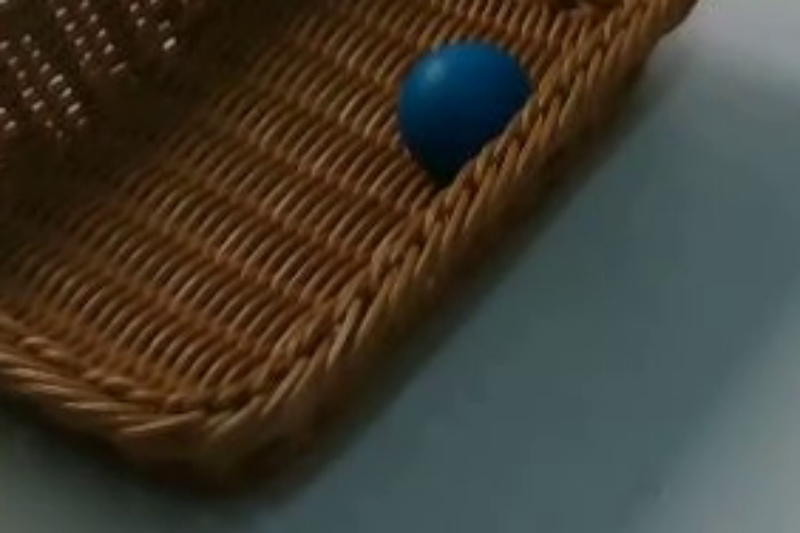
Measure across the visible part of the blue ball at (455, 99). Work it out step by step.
Physical size ≈ 4.1 cm
Edge pixels: (406, 146), (506, 53)
Size in pixels = √((506 − 406)² + (146 − 53)²) = 137 px
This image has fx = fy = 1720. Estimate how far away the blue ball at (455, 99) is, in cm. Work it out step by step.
Depth = focal length × physical size / size in pixels = 1720 × 4.1 / 137 = 51.5 cm
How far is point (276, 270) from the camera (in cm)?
52.6
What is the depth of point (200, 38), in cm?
60.2
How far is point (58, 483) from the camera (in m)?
0.486
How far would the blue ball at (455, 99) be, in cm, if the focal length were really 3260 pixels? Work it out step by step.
Depth = focal length × physical size / size in pixels = 3260 × 4.1 / 137 = 97.6 cm
